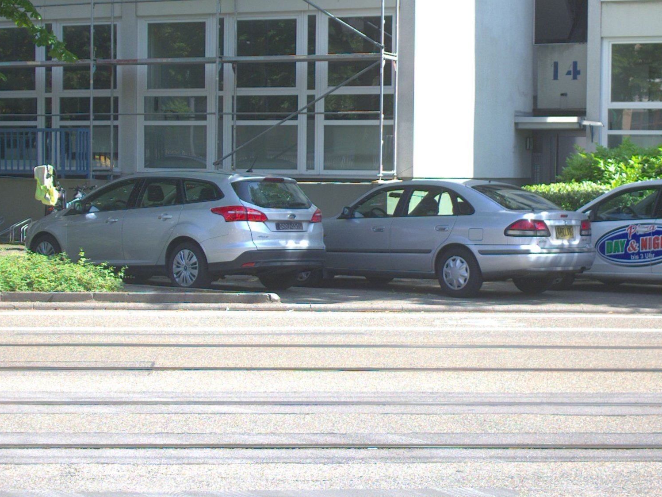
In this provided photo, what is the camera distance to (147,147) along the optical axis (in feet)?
93.0

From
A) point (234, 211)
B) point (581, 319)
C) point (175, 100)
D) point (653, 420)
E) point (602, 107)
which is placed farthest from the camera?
point (602, 107)

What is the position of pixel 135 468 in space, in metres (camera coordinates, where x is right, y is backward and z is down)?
(-1.02, -7.85, 1.14)

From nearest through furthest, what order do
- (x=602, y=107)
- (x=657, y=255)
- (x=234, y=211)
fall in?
(x=234, y=211) → (x=657, y=255) → (x=602, y=107)

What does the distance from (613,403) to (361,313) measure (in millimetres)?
6611

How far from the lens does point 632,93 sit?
33.6m

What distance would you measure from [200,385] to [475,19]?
19022 mm

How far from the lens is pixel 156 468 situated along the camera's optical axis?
787cm

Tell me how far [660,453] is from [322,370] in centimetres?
375

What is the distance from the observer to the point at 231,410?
31.2 ft

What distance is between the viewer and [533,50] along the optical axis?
32.3m

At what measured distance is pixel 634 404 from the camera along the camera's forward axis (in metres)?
9.99

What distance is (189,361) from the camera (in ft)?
39.1

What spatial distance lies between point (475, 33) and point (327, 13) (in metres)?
3.27

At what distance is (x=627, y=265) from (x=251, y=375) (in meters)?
9.19

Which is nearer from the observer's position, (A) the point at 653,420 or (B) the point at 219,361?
(A) the point at 653,420

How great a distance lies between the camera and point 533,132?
107 ft

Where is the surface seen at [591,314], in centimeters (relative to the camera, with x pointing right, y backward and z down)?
(286, -1676, 72)

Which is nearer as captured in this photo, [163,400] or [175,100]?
[163,400]

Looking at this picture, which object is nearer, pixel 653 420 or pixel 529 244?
pixel 653 420

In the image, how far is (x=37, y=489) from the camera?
7346 millimetres

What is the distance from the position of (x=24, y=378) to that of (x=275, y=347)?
8.46 ft

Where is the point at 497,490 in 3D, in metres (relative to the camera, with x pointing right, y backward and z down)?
(0.81, -7.39, 1.17)
